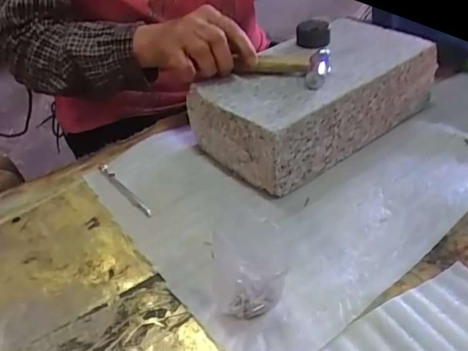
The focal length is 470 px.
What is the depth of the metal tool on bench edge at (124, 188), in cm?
47.2
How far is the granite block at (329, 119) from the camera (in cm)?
51.1
